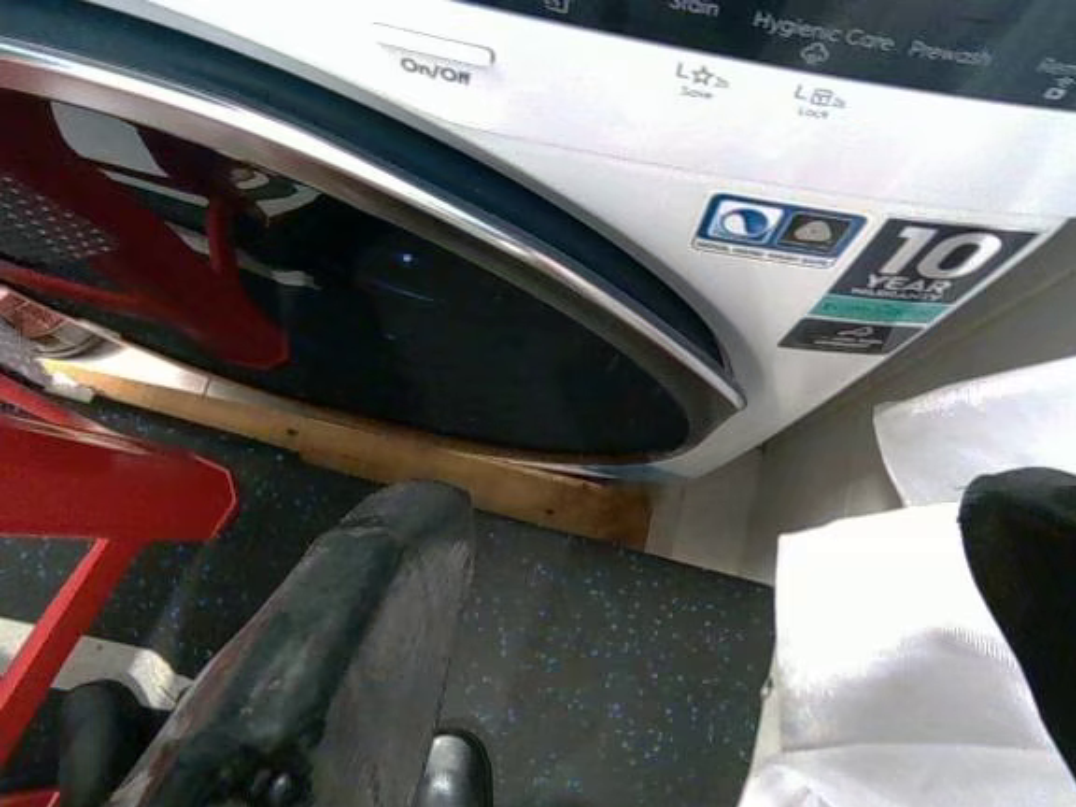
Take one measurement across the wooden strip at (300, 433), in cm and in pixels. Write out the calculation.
Actual span: about 57.9 cm
Opposite edges: (69, 376), (649, 521)
Apparent span = sqrt((649 - 69)^2 + (521 - 376)^2) = 598 px
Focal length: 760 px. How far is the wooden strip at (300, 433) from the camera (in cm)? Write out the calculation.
Depth = focal length * actual span / apparent span = 760 * 57.9 / 598 = 73.6 cm
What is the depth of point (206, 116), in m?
0.195
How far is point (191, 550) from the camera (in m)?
0.652
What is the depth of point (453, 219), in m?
0.214
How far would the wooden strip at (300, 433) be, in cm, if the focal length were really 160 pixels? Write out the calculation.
Depth = focal length * actual span / apparent span = 160 * 57.9 / 598 = 15.5 cm
